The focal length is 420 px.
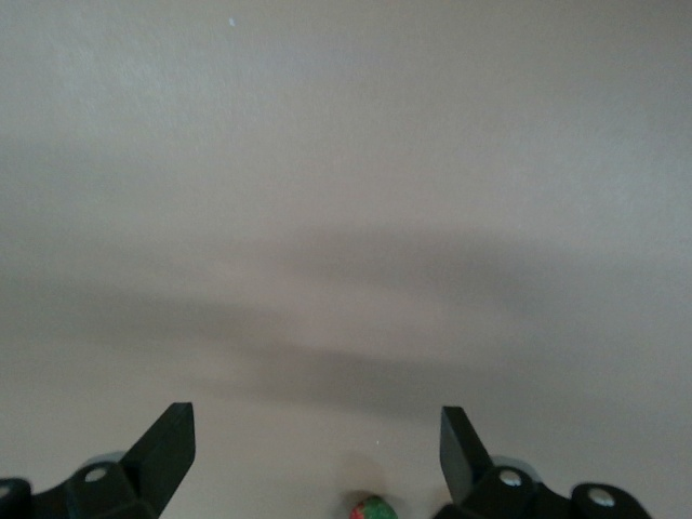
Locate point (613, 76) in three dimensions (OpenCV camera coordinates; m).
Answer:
(0.141, -0.099, 0.221)

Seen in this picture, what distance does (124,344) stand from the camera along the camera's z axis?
0.248 metres

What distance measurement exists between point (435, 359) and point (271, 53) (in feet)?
0.647

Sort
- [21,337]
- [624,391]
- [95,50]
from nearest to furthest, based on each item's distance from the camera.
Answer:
[95,50] → [21,337] → [624,391]

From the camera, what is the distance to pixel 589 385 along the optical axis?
267mm

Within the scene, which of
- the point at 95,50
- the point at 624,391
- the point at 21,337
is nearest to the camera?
the point at 95,50

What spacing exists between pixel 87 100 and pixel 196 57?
0.200ft

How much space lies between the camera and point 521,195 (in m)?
0.235

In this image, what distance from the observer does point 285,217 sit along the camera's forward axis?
23.3cm

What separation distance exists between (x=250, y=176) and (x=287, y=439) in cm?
16.7

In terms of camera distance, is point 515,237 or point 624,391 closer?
point 515,237

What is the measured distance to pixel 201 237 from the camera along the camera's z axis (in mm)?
233

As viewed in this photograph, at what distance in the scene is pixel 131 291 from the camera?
23.9 cm

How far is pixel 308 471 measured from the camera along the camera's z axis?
0.903 feet

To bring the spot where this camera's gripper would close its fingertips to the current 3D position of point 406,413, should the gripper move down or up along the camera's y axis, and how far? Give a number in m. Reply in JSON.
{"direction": "down", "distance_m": 0.038}

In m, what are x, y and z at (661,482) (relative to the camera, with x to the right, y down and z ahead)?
(0.215, 0.153, 0.286)

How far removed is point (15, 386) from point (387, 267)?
0.234 meters

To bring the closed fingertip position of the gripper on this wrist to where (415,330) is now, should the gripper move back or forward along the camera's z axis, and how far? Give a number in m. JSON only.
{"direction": "forward", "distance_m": 0.091}

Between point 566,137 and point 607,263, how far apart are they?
79mm

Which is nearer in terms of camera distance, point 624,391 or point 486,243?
point 486,243

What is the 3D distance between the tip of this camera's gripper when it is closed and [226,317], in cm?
10.6

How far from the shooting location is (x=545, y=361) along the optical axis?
263 mm

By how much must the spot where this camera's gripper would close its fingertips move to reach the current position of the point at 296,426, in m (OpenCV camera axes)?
(-0.022, 0.046, 0.104)

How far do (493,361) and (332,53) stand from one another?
202 millimetres

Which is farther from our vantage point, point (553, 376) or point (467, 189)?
point (553, 376)

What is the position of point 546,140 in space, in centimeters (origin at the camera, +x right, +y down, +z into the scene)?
(10.8, -6.6, 22.8)

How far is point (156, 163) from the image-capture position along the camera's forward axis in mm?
223
